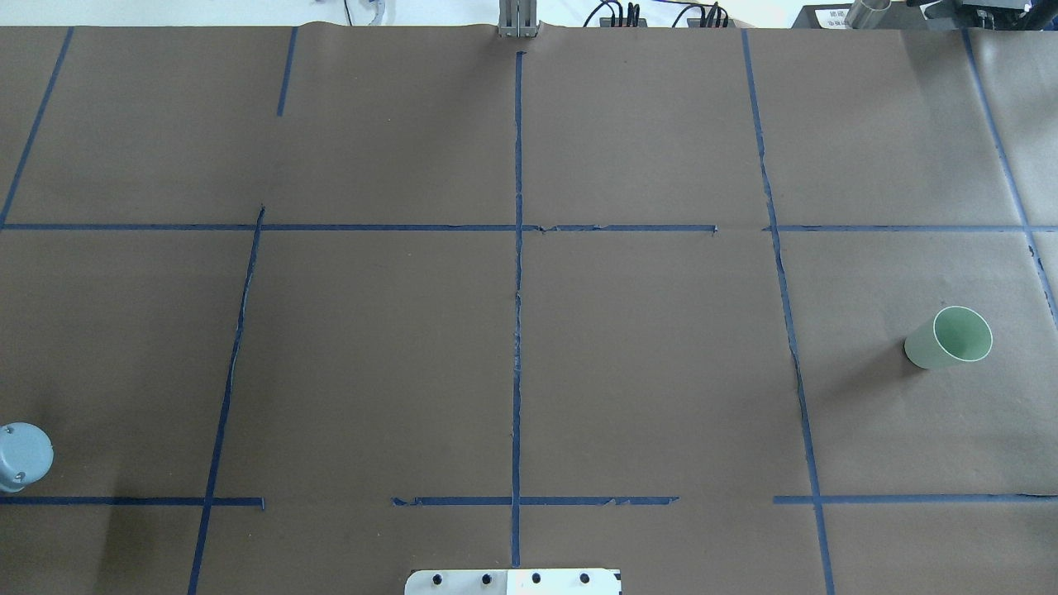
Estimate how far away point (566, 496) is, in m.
0.760
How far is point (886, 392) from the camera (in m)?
0.810
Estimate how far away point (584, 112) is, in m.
0.976
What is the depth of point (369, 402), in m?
0.800
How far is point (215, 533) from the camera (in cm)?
73.7
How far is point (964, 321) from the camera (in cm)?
78.8
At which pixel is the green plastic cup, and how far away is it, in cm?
(957, 335), 80.2 cm
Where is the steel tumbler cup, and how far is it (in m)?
(860, 16), 1.078 m
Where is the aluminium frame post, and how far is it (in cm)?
(517, 18), 99.2 cm
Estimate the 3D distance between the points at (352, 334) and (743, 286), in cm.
58.4
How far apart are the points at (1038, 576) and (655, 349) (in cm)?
55.5
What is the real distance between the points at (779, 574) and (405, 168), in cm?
79.7
